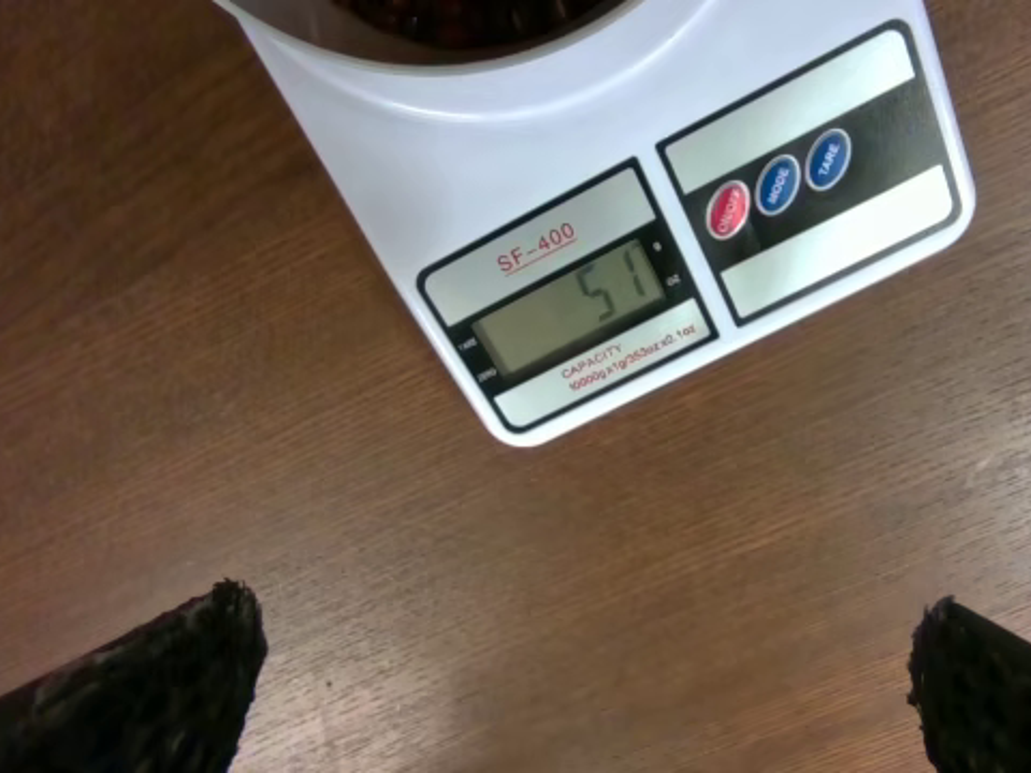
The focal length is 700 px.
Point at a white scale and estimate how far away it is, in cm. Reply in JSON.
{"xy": [630, 190], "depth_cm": 18.5}
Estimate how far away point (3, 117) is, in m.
0.202
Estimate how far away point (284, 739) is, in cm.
26.1
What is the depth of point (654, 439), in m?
0.226
